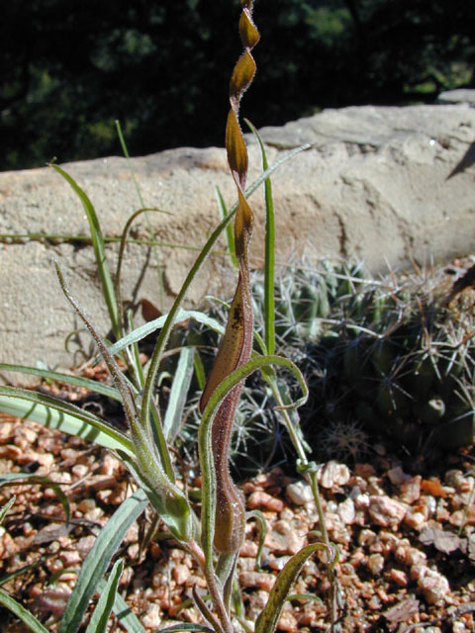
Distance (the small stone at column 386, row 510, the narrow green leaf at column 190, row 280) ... 18 cm
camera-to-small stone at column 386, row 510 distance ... 44 cm
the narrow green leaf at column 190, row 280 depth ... 30 cm
